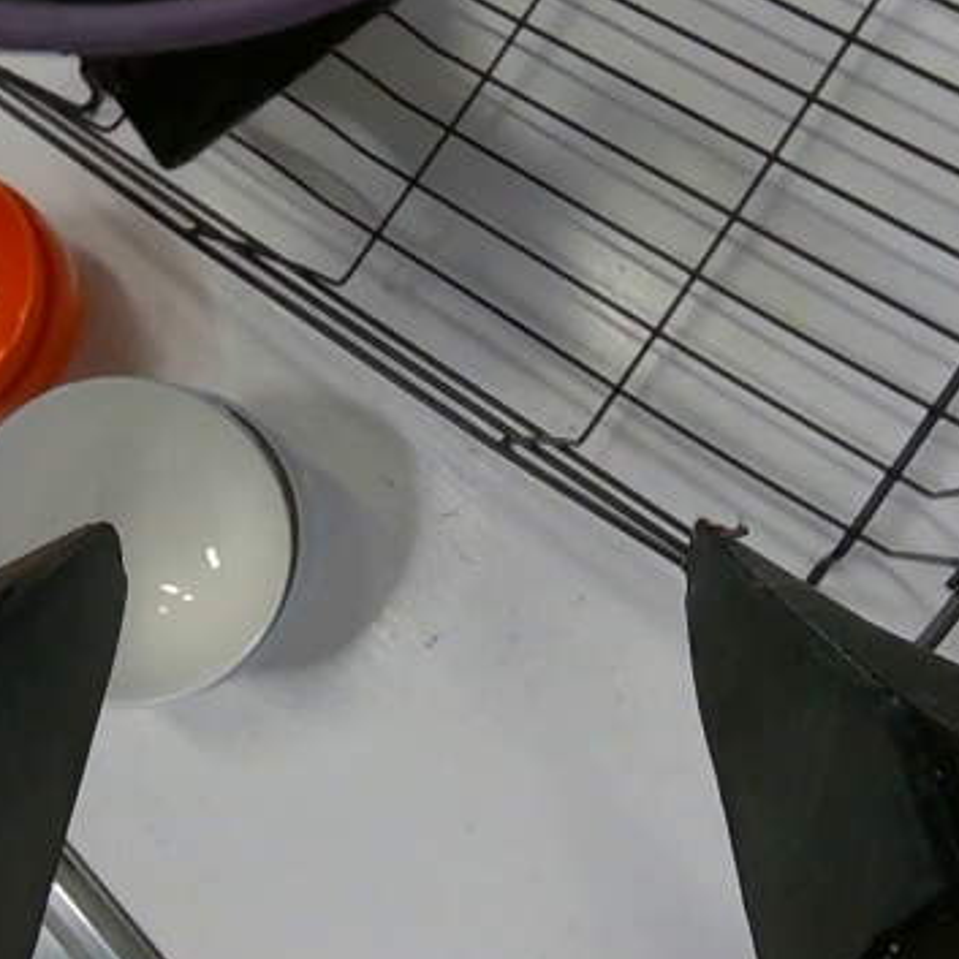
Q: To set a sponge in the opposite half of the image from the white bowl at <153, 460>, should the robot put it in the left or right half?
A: right
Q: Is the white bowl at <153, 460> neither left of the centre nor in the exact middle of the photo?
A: no
